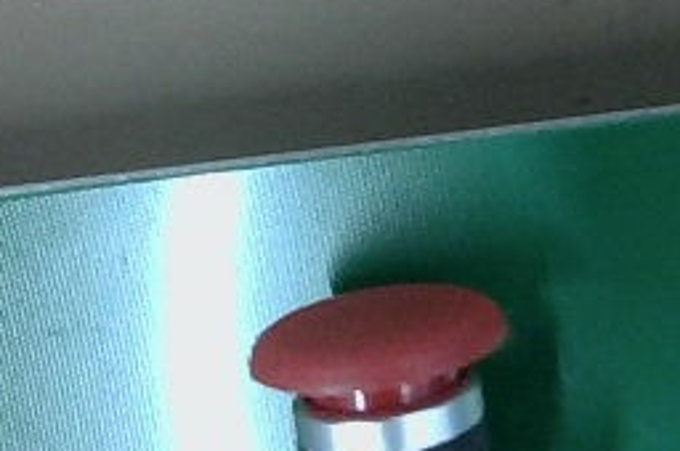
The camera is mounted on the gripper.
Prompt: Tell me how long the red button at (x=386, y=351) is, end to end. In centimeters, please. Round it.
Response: My estimate is 4 cm.

